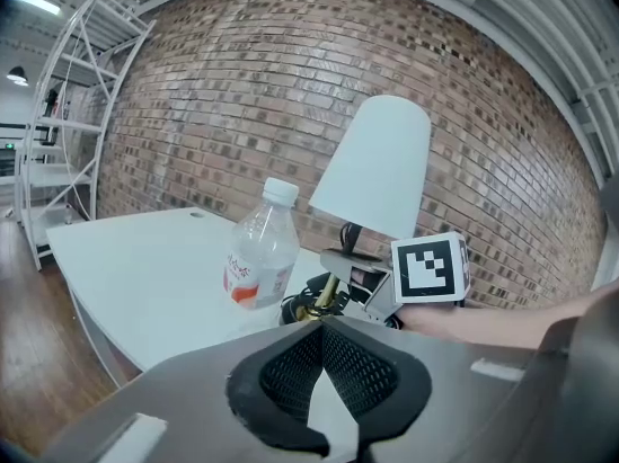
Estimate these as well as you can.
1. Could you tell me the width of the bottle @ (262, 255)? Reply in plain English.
To fit around the bottle @ (262, 255), the fingers should spread 6.5 cm.
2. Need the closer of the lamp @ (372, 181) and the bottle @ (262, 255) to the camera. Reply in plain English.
Of the lamp @ (372, 181) and the bottle @ (262, 255), the lower depth value goes to the bottle.
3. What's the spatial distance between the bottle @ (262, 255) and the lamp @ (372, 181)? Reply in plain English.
The Euclidean distance from the bottle @ (262, 255) to the lamp @ (372, 181) measures 13.8 cm.
